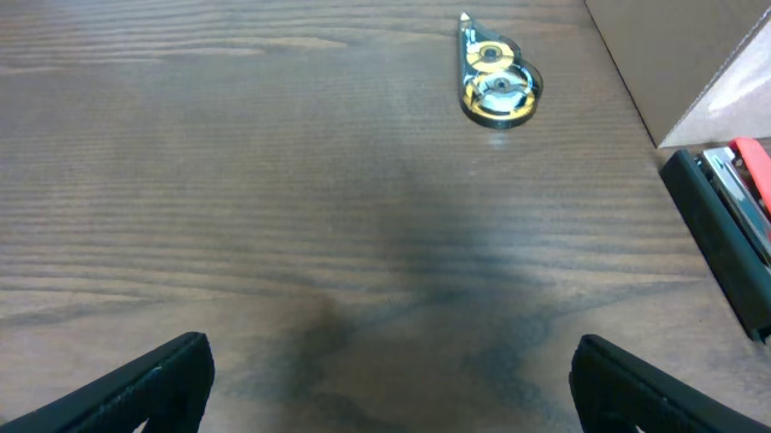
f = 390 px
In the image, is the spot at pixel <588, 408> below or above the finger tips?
below
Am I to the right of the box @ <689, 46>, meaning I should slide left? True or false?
false
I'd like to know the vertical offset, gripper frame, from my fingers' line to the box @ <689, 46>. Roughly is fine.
6 cm up
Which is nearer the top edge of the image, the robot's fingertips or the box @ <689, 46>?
the box @ <689, 46>
